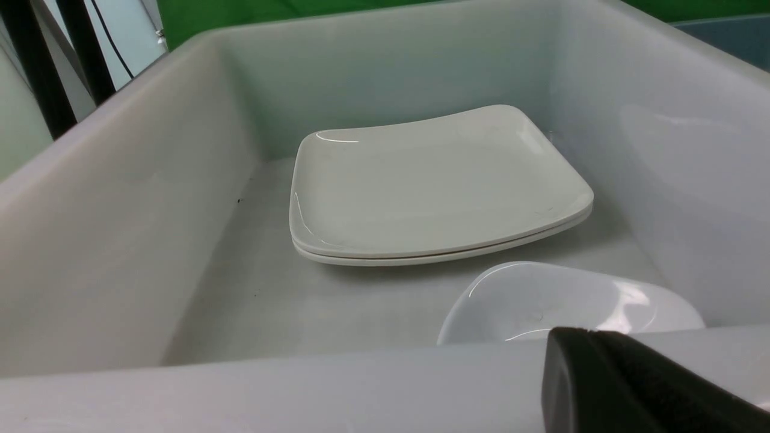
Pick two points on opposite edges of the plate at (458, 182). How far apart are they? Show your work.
Real size ≈ 23.4 cm
Opposite edges: (289, 206), (569, 164)
Apparent size = sqrt((569 - 289)^2 + (206 - 164)^2) = 283 px
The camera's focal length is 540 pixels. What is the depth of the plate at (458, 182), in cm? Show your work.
Distance = focal length * real size / apparent size = 540 * 23.4 / 283 = 44.7 cm
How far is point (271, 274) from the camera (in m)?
0.417
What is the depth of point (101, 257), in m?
0.317
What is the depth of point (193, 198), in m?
0.439
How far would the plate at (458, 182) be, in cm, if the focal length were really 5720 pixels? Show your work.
Distance = focal length * real size / apparent size = 5720 * 23.4 / 283 = 473.0 cm
